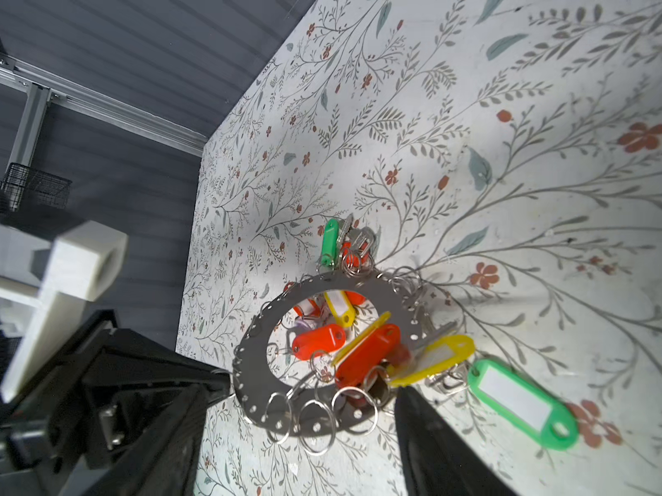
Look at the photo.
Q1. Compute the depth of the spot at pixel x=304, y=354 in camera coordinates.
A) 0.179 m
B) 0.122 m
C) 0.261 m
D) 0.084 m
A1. C

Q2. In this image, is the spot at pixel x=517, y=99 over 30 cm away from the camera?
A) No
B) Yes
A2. A

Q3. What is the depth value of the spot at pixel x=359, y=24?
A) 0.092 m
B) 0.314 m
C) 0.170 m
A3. B

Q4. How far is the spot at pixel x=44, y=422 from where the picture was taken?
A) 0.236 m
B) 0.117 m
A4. B

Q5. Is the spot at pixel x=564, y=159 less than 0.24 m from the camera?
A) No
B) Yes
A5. B

